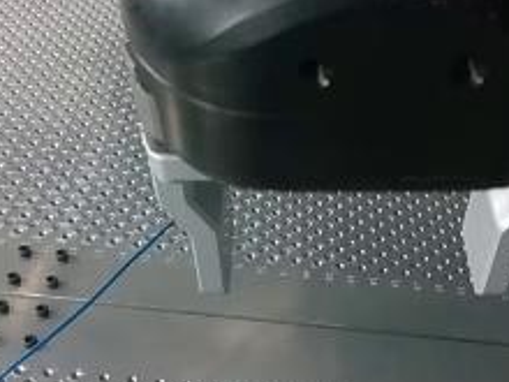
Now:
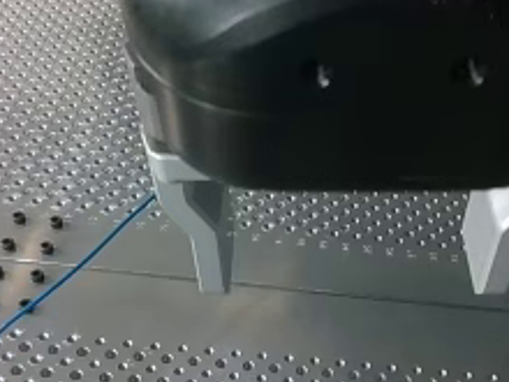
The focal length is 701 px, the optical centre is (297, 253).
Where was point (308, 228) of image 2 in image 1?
[314, 260]
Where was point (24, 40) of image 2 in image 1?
[32, 69]
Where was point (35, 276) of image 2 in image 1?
[40, 311]
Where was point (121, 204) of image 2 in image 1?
[127, 237]
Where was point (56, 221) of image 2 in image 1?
[62, 254]
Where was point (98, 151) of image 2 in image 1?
[104, 183]
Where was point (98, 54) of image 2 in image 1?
[105, 84]
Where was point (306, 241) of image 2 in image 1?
[311, 274]
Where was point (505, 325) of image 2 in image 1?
out of view
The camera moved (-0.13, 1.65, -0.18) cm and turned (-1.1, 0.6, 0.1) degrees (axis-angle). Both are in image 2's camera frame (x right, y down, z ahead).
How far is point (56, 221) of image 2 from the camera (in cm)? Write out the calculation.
Same point in image 1: (62, 254)
Lens distortion: small
Without the rotation = (62, 254) rotated by (1.1, -0.6, -0.1) degrees = (54, 241)
Parallax in y = 241 - 221 = 20 px
Pixels from centre = 241 - 253 = -12 px
Depth = (focal length * move down - pixels from centre * move ahead) / parallax = (701 * 1.65 - (-12) * (-0.18)) / 20 = (1156.65 - 2.16) / 20 = 1154.49 / 20 = 57.7 cm
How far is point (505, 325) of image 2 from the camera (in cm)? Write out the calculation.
Same point in image 1: out of view, so can't triangulate
Estimated depth: about 58.5 cm
